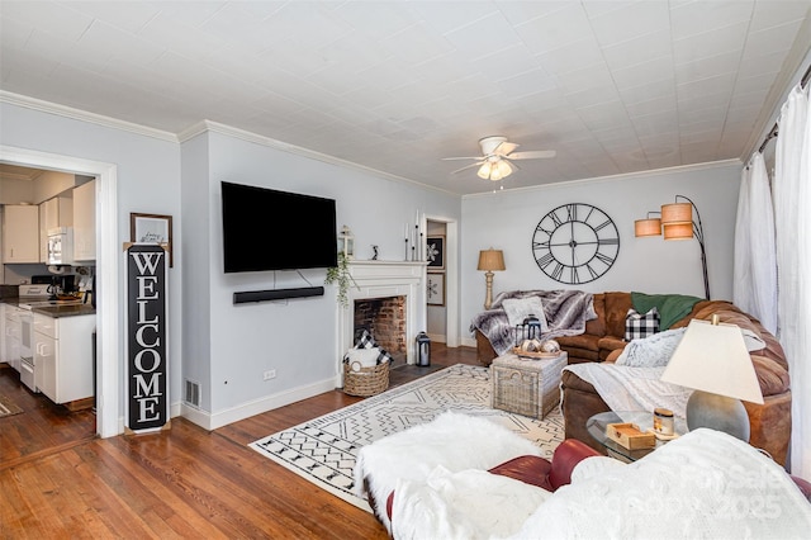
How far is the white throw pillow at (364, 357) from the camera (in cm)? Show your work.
Edges: (345, 356), (380, 353)
Actual size ≈ 35.1 cm
Size in the image = √((380 - 345)² + (356 - 353)²) = 35 px
Focal length ≈ 410 px
Depth = focal length × actual size / size in the image = 410 × 35.1 / 35 = 411.2 cm
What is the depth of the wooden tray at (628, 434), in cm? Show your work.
Edges: (606, 426), (654, 447)
Actual size ≈ 23.3 cm
Size in the image = √((654 - 606)² + (447 - 426)²) = 52 px
Depth = focal length × actual size / size in the image = 410 × 23.3 / 52 = 183.7 cm
